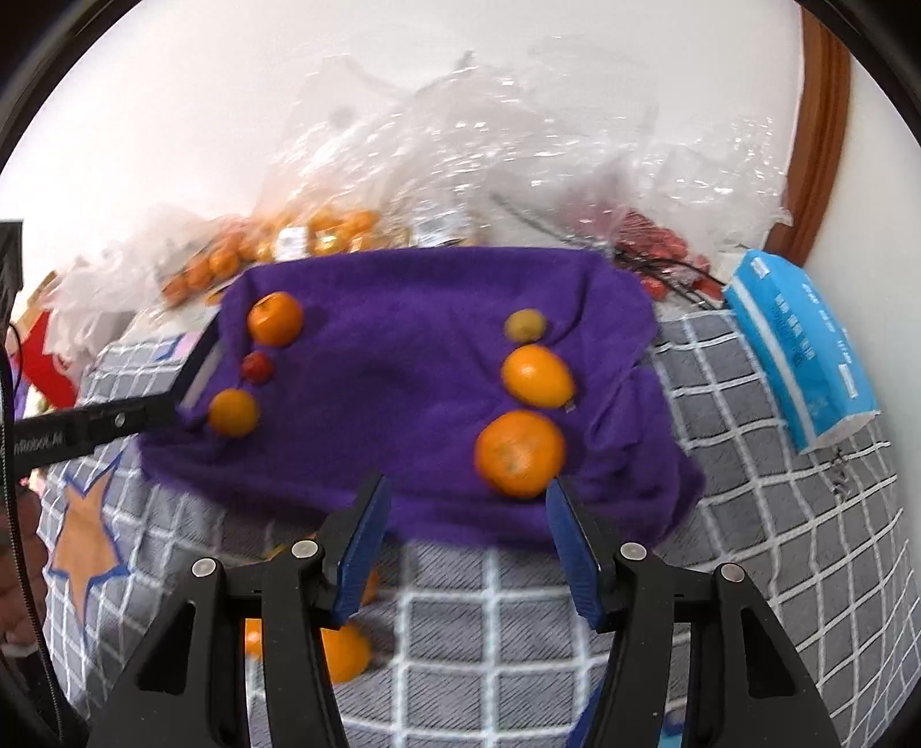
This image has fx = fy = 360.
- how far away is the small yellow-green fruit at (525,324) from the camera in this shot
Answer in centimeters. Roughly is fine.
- 23cm
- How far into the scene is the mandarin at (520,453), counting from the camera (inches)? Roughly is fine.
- 6in
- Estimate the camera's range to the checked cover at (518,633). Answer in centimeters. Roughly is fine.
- 14cm
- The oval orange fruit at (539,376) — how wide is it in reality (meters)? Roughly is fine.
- 0.04m
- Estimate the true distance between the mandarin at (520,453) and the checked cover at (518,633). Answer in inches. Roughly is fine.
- 3in
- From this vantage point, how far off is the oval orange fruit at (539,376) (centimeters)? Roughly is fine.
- 19cm
